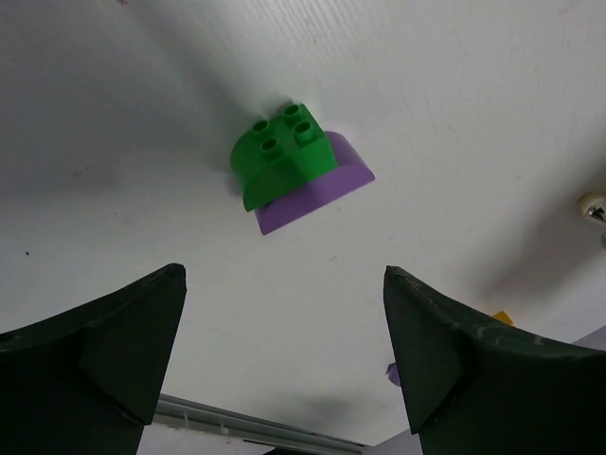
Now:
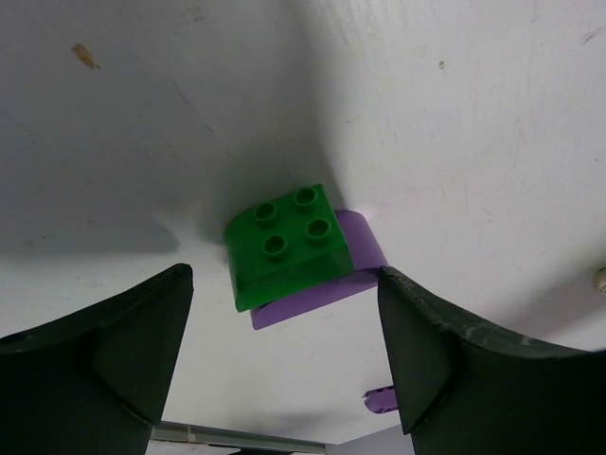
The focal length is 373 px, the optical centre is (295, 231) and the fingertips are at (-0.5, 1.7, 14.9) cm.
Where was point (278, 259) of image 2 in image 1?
[272, 156]
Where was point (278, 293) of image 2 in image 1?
[278, 189]
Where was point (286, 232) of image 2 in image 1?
[277, 135]
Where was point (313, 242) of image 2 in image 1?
[300, 140]
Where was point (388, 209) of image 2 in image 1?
[365, 129]
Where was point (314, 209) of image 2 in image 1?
[299, 119]
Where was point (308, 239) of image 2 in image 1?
[295, 137]
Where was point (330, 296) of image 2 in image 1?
[323, 197]
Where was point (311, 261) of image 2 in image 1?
[299, 155]
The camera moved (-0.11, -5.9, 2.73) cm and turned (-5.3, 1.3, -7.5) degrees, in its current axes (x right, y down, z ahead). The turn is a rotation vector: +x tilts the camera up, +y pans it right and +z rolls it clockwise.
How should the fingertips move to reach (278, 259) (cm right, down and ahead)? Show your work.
Match in image 1: (272, 156)
Lens distortion: small
Without the rotation = (272, 156) rotated by (5.3, -1.3, 7.5) degrees = (275, 116)
Disparity in y = 116 − 259 = -143 px
Pixels from centre = 116 − 231 = -115 px
Depth = (focal length × move down − pixels from centre × move ahead) ÷ disparity = (373 × (-5.9) − (-115) × 2.73) ÷ (-143) = (-2200.7 − (-313.95)) ÷ (-143) = -1886.75 ÷ (-143) = 13.2 cm
Right of the camera = (x − centre x) × depth ÷ focal length = (278 − 295) × 13.2 ÷ 373 = -0.6 cm
Down from the camera = (y − centre y) × depth ÷ focal length = (259 − 231) × 13.2 ÷ 373 = 1.0 cm
From the fingertips = (right, down, depth) − fingertips = (-0.6, 1.0, 13.2) − (-0.5, 1.7, 14.9) = (-0.1, -0.7, -1.7) cm
Would closing now pinch that exact spot? maybe
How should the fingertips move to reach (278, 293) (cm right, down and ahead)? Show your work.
Match in image 1: (278, 189)
Lens distortion: small
Without the rotation = (278, 189) rotated by (5.3, -1.3, 7.5) degrees = (277, 151)
Disparity in y = 151 − 293 = -142 px
Pixels from centre = 151 − 231 = -80 px
Depth = (focal length × move down − pixels from centre × move ahead) ÷ disparity = (373 × (-5.9) − (-80) × 2.73) ÷ (-142) = (-2200.7 − (-218.4)) ÷ (-142) = -1982.3 ÷ (-142) = 14.0 cm
Right of the camera = (x − centre x) × depth ÷ focal length = (278 − 295) × 14.0 ÷ 373 = -0.6 cm
Down from the camera = (y − centre y) × depth ÷ focal length = (293 − 231) × 14.0 ÷ 373 = 2.3 cm
From the fingertips = (right, down, depth) − fingertips = (-0.6, 2.3, 14.0) − (-0.5, 1.7, 14.9) = (-0.1, 0.6, -0.9) cm
Would closing now pinch that exact spot? yes
